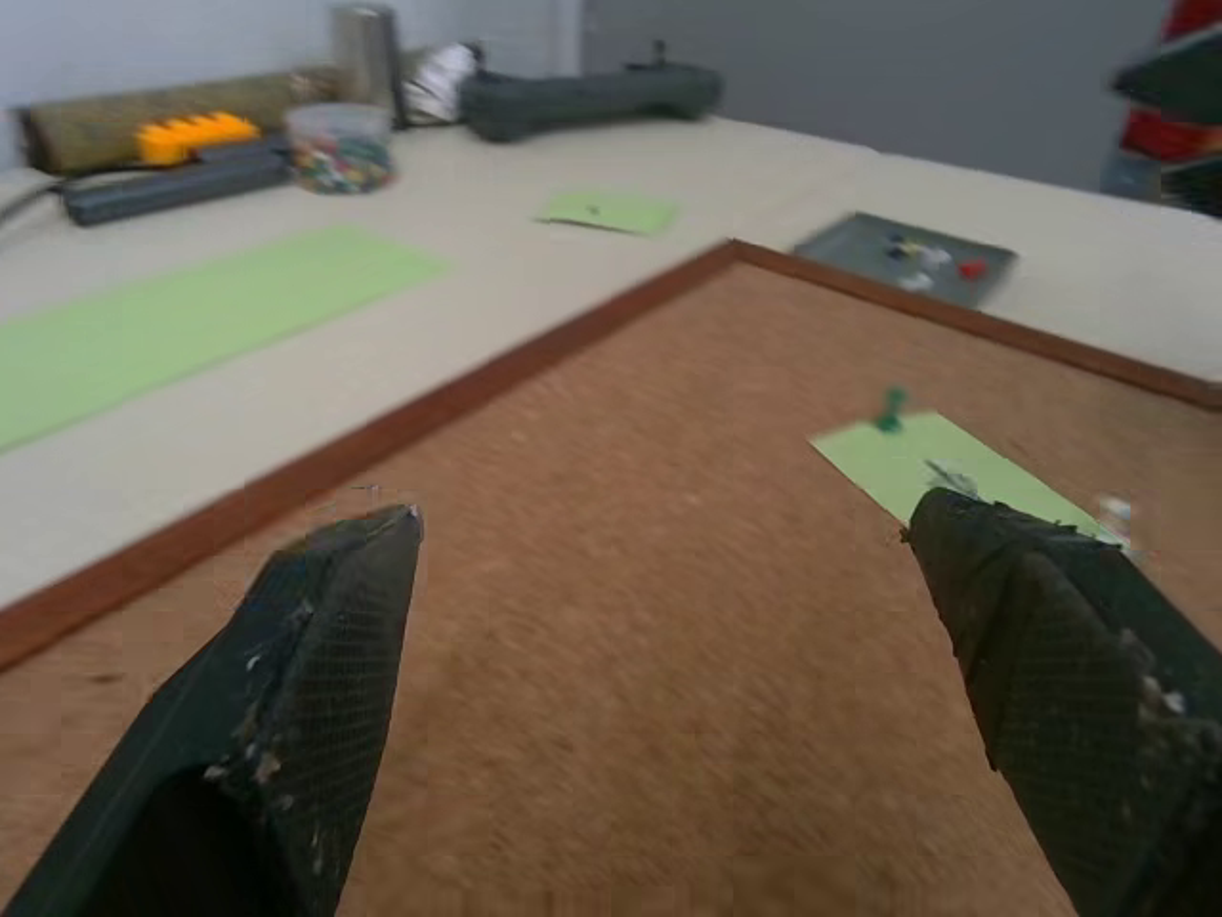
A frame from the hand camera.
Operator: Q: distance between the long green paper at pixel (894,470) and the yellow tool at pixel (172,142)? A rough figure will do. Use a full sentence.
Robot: distance from the long green paper at pixel (894,470) to the yellow tool at pixel (172,142) is roughly 495 mm
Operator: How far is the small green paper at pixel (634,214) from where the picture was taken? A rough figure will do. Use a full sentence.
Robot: From where the picture was taken, the small green paper at pixel (634,214) is about 446 mm away.
